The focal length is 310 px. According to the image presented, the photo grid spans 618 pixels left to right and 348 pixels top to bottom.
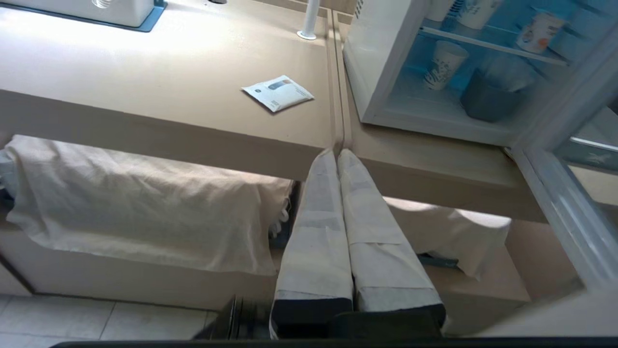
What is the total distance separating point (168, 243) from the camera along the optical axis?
2.990 feet

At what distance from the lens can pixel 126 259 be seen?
0.89 m

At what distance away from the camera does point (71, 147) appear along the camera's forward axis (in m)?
0.83

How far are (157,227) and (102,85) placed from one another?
1.509 ft

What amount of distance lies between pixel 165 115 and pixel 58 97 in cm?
16.8

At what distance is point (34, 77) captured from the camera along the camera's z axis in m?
0.54

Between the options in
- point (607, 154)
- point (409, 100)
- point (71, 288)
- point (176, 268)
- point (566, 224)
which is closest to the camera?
point (566, 224)

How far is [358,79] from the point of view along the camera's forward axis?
0.69 m

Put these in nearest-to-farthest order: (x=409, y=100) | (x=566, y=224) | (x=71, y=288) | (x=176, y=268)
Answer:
1. (x=566, y=224)
2. (x=409, y=100)
3. (x=176, y=268)
4. (x=71, y=288)

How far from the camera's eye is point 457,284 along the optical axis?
41.24 inches

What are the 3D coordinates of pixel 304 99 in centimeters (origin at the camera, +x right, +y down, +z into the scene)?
(-0.9, -16.7, 67.0)

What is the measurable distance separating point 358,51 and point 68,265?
1016 mm

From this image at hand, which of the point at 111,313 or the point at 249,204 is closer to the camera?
the point at 249,204

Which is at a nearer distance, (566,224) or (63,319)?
(566,224)

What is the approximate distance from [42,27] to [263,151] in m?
0.54

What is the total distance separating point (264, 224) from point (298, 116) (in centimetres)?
39.7

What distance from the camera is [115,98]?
21.49 inches

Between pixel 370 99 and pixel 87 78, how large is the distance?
0.52 meters

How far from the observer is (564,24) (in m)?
0.59

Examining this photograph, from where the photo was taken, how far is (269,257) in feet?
3.09

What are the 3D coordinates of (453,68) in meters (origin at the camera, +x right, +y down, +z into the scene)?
(0.317, -0.239, 0.684)

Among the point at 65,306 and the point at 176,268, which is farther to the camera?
the point at 65,306

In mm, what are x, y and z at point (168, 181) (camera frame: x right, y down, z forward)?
(-382, 9, 852)
